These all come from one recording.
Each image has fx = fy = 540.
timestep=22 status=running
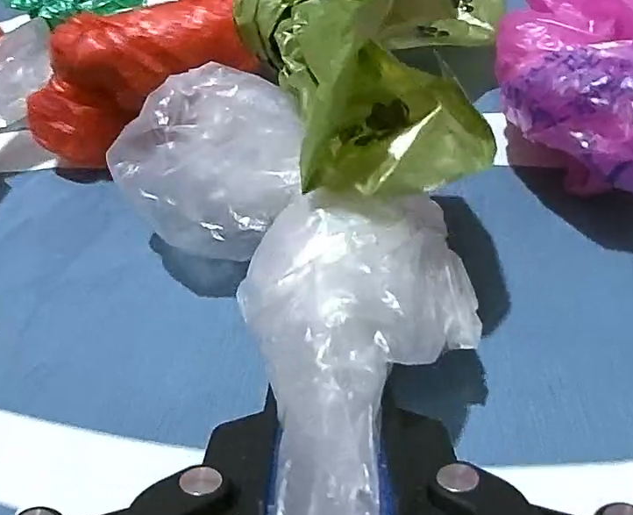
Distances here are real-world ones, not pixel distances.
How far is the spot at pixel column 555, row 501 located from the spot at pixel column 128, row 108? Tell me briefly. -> approx 0.182 m
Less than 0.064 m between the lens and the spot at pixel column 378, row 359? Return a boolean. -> false
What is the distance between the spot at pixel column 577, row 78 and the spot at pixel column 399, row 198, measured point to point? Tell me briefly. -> About 0.070 m.
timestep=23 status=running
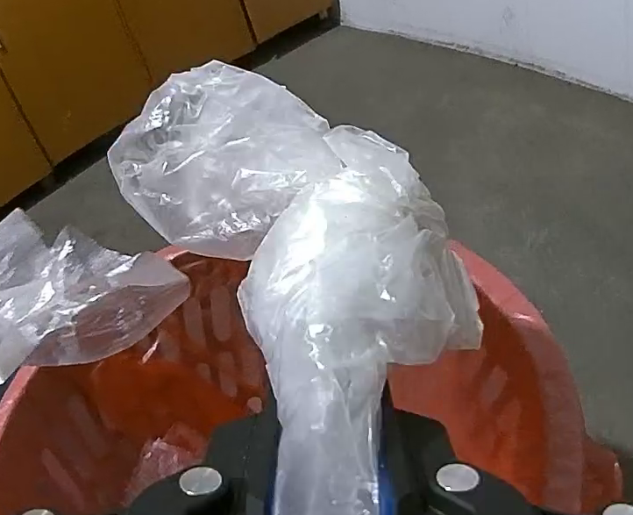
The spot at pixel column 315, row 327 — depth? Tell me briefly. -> Looks like 0.097 m.
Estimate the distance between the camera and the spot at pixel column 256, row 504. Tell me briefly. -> It's 0.074 m away.
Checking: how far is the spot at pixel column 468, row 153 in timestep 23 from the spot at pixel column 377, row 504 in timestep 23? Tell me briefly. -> I get 1.132 m.
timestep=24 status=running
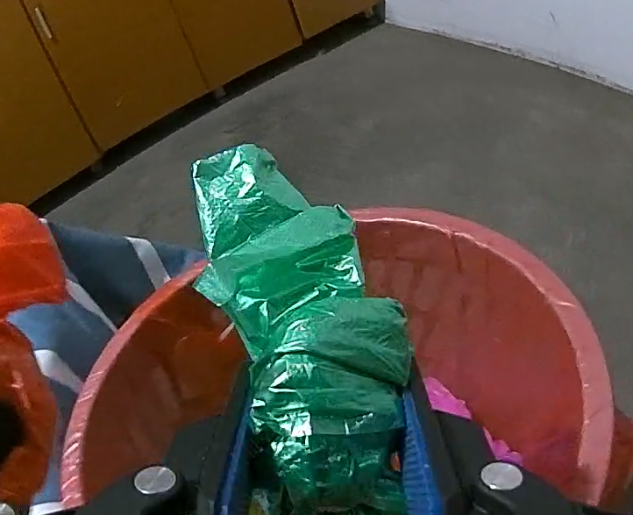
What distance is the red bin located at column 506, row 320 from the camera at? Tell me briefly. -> It's 0.286 m away.
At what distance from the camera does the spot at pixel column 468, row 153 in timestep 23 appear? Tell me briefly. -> Approximately 1.129 m.
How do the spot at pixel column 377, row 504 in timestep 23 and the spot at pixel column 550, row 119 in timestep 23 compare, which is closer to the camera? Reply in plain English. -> Looks like the spot at pixel column 377, row 504 in timestep 23.
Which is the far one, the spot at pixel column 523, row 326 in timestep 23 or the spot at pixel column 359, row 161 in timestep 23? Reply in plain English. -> Looks like the spot at pixel column 523, row 326 in timestep 23.
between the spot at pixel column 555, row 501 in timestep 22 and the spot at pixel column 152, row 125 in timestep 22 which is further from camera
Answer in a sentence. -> It would be the spot at pixel column 152, row 125 in timestep 22.
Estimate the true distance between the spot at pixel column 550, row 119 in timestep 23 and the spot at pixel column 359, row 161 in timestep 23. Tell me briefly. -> I get 1.182 m.
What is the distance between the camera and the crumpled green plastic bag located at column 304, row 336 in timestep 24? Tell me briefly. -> I'd say 0.107 m.
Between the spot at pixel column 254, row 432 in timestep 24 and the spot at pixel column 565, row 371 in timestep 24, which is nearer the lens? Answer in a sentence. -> The spot at pixel column 254, row 432 in timestep 24 is the nearer one.
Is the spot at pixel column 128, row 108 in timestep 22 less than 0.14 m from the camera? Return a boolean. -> false
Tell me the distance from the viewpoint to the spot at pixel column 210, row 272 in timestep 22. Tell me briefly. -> It's about 0.163 m away.
